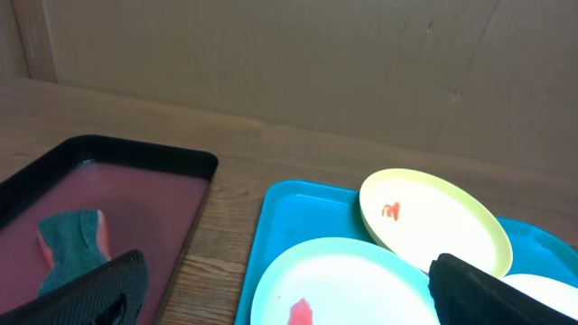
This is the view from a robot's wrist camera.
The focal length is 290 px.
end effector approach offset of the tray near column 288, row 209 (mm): 239
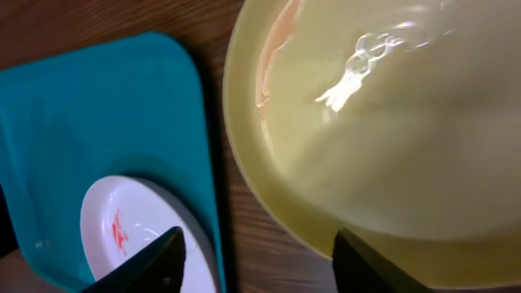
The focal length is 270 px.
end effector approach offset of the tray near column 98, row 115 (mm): 182
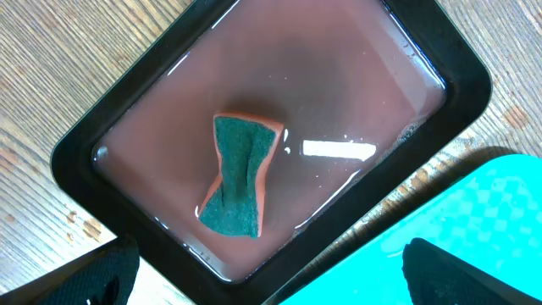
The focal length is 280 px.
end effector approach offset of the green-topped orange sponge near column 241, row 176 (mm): 106
